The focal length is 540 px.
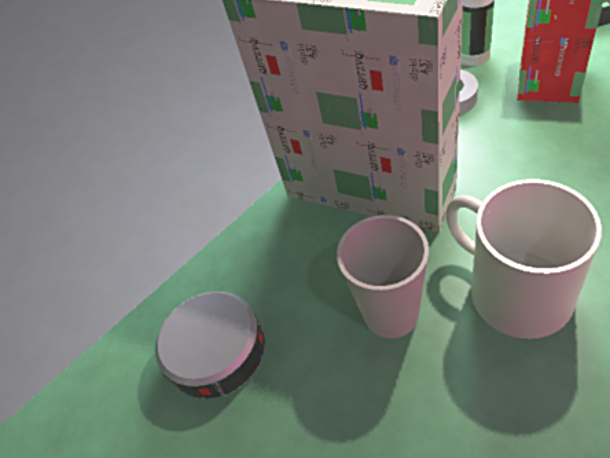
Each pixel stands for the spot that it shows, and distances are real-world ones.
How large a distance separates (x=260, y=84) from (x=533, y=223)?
0.841ft

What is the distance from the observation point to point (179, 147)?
1.902m

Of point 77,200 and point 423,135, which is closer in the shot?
point 423,135

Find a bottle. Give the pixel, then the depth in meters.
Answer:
(477, 6), 0.595 meters

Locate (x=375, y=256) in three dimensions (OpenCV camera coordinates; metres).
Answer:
(0.058, 0.023, 0.445)

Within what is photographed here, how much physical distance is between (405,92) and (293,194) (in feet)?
0.666

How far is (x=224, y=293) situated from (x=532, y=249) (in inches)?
10.67

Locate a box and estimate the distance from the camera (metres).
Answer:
(561, 25), 0.519 metres

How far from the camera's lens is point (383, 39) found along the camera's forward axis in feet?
1.217

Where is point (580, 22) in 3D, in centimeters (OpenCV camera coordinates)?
(26.9, -20.2, 51.1)

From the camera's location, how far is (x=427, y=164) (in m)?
0.445

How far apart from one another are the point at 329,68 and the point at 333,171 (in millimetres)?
118

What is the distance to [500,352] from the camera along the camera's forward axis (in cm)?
42.5

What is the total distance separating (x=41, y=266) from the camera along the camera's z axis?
5.507ft

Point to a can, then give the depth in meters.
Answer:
[210,344], 0.444 meters

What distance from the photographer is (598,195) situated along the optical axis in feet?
1.638

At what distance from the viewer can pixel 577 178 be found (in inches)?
20.37

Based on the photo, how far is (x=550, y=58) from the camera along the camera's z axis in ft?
1.804
